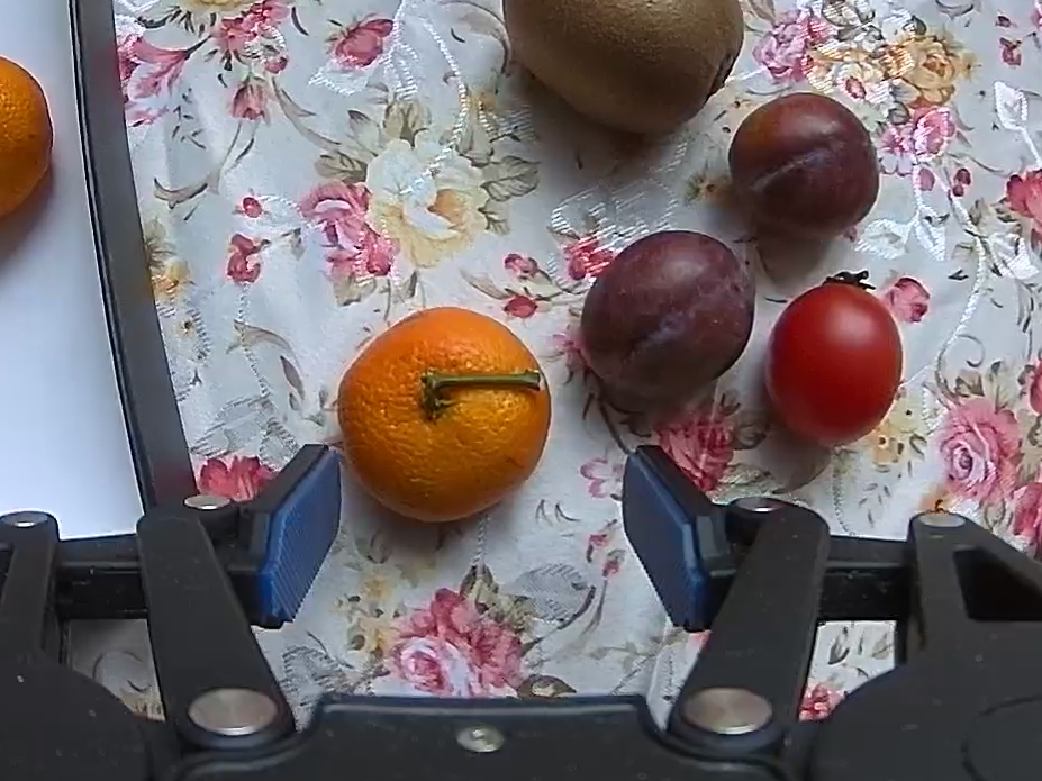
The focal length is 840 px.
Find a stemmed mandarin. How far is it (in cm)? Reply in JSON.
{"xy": [445, 414], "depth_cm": 15.2}
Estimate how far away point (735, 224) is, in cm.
19.7
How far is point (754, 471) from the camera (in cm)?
18.0
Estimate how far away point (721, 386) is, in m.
0.184
